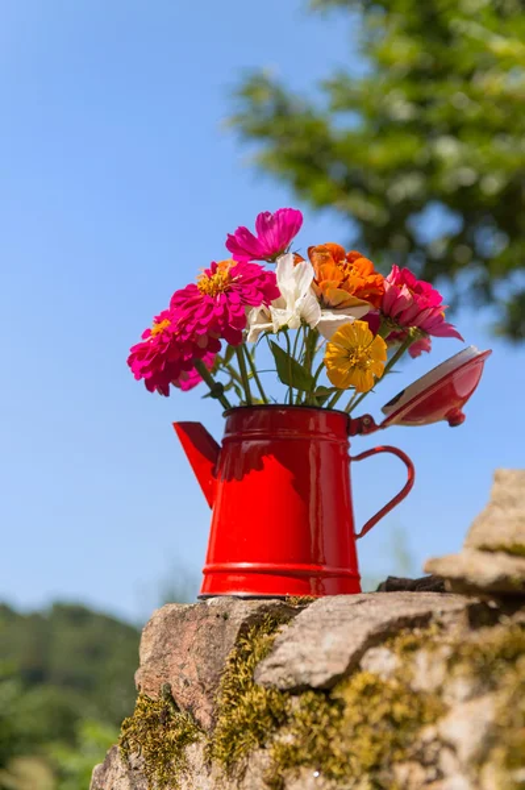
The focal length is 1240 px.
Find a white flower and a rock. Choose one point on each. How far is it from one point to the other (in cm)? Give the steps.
White flower: at (299, 304), depth ≈ 83.0 cm
Rock: at (345, 635), depth ≈ 70.8 cm
Difference across the image ≈ 19.9 cm
Depth difference = 83.0 - 70.8 = 12.2 cm
Total distance = sqrt(difference across the image^2 + depth difference^2) = sqrt(19.9^2 + 12.2^2) = 23.3 cm
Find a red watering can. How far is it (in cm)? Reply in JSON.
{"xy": [303, 486], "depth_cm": 84.3}
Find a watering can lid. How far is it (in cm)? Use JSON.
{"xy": [438, 393], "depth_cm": 88.4}
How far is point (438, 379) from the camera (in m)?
0.88
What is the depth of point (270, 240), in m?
0.87
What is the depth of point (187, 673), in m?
0.82
